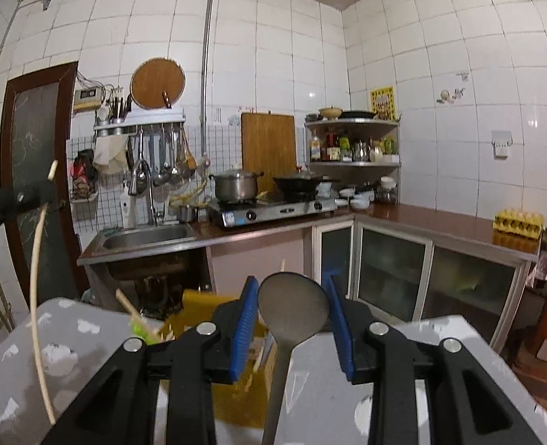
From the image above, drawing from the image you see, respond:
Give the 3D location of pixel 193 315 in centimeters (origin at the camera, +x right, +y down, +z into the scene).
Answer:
(-11.0, 12.5, 31.0)

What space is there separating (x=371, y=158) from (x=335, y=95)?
727mm

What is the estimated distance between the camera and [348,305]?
3.54 inches

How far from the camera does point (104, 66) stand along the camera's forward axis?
3.661 ft

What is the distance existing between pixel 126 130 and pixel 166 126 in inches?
10.10

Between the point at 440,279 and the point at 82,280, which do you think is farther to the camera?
the point at 82,280

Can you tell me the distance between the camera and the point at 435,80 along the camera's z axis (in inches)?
50.79

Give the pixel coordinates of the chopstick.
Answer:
(34, 276)

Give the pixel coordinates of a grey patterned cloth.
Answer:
(66, 348)

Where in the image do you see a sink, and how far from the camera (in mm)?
[143,236], 1182 mm

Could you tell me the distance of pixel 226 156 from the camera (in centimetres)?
165.4

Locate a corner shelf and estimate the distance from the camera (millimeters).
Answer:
(351, 144), 1887 millimeters

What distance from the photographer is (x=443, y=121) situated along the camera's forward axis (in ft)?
4.379

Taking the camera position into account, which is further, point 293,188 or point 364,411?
point 293,188

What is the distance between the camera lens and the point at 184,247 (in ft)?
3.439

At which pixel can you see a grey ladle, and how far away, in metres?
[292,310], 0.117 metres

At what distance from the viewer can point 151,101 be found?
132.6 centimetres

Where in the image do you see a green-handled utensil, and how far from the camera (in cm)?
(141, 329), 23.6 cm

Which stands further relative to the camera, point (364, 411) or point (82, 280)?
point (82, 280)

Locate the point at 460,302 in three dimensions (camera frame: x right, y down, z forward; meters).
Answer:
(0.929, 0.413, 0.952)

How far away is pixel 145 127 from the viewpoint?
4.285 ft

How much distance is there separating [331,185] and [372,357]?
6.655 ft

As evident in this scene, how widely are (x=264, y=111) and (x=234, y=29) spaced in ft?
2.369
